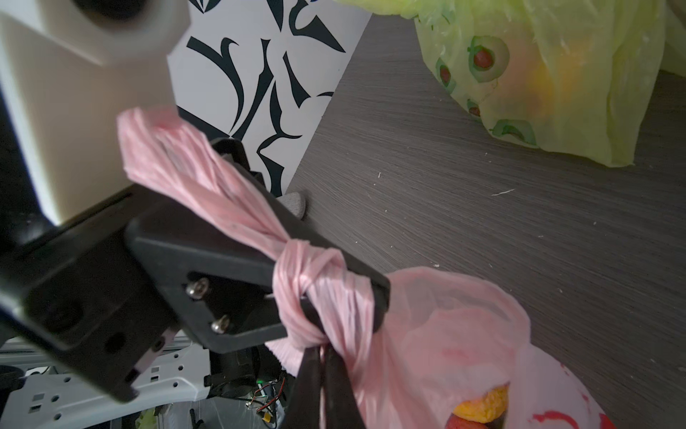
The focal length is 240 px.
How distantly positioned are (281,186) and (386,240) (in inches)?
15.25

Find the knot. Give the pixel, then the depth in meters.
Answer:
[308,260], 0.076 meters

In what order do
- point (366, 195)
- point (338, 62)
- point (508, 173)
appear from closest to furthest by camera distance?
point (508, 173), point (366, 195), point (338, 62)

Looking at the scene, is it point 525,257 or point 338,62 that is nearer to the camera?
point 525,257

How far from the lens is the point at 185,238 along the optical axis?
73mm

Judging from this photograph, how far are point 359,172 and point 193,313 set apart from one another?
1.325 feet

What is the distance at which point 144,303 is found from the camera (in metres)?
0.087

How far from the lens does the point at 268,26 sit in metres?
0.511

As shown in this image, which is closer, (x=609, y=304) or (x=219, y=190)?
(x=219, y=190)

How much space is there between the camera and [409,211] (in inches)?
14.74

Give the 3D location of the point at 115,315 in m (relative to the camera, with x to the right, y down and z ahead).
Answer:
(-0.071, 0.030, 0.079)

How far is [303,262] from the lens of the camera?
7.5 centimetres

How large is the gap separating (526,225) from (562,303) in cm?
7.9

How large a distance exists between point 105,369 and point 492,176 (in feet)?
1.240

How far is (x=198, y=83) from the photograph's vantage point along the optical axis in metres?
0.478

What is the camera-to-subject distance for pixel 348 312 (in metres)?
0.074

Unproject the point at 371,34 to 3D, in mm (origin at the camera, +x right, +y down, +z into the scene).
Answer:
(94, -389, 549)

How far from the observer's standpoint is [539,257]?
258mm

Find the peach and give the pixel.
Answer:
[482,404]
